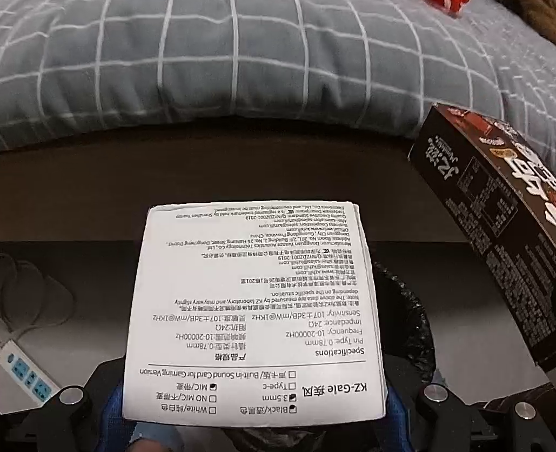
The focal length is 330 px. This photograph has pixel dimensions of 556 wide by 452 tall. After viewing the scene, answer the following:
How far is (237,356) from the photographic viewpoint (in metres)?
0.079

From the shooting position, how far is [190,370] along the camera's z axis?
0.077 m

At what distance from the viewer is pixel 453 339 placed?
25.19 inches

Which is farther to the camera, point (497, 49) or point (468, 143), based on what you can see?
point (497, 49)

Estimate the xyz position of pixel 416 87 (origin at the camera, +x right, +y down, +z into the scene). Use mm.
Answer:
(108, -107, 224)

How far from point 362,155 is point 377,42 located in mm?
107

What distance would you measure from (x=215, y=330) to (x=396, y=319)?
1.249ft

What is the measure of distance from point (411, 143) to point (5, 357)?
29.47 inches

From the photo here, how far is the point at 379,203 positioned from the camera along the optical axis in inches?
14.19

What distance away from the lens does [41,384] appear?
442 mm

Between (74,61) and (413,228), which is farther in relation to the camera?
(413,228)

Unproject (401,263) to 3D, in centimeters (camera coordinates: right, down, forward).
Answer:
(28.1, 8.1, 71.7)

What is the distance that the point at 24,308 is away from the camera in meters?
0.527

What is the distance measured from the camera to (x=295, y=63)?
8.12 inches

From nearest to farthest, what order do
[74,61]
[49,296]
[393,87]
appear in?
[74,61] → [393,87] → [49,296]

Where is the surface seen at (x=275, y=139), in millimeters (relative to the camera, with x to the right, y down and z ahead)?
(-1, -72, 270)

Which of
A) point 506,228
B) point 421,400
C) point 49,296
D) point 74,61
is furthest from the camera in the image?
point 49,296

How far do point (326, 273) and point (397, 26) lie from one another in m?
0.236

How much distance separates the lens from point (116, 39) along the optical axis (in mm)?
182

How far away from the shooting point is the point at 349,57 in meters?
0.212

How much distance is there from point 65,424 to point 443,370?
72.9 centimetres

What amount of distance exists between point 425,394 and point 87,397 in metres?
0.086

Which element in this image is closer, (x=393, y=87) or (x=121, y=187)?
(x=393, y=87)
